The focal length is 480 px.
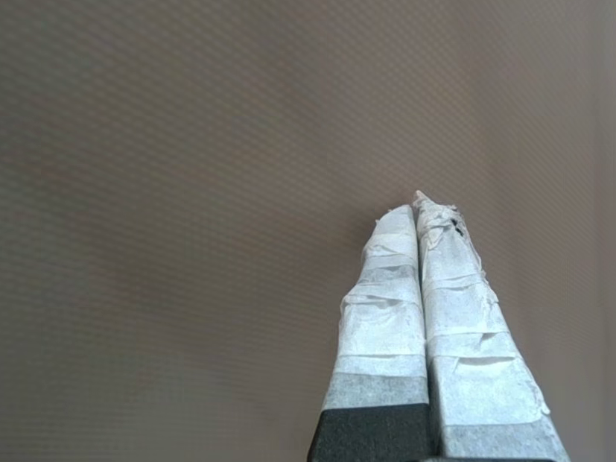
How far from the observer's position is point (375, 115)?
0.528ft

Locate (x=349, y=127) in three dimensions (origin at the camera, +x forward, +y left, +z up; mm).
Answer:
(159, -14, 34)

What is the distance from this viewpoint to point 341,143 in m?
0.160

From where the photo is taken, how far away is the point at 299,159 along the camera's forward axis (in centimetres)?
15.7

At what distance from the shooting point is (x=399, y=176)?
0.567 feet

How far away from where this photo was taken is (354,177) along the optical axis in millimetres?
166

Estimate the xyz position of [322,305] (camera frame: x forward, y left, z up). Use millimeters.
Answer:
(172, -6, -27)

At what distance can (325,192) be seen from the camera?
164mm

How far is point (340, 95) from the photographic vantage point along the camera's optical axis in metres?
0.153

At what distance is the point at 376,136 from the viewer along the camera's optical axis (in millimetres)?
164

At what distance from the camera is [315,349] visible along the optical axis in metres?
0.176

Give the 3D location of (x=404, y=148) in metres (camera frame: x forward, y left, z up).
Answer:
(0.170, -0.035, 0.029)
